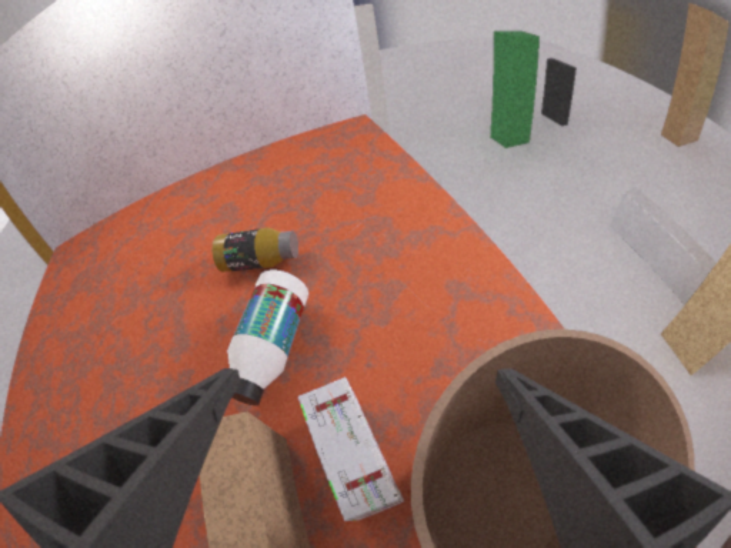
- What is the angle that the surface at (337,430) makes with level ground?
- Approx. 0 deg.
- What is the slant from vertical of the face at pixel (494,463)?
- Approx. 90 deg.
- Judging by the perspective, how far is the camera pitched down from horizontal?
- Approx. 49 deg.
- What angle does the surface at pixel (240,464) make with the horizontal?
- Approx. 0 deg.
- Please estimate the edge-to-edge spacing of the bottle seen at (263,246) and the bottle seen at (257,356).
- Approx. 0.035 m.
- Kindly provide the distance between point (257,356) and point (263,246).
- Approx. 0.132 m.
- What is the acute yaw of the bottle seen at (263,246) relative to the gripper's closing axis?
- Approx. 0 deg.
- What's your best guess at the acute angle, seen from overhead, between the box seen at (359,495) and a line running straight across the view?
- Approx. 67 deg.
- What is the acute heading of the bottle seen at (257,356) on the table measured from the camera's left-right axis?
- Approx. 79 deg.
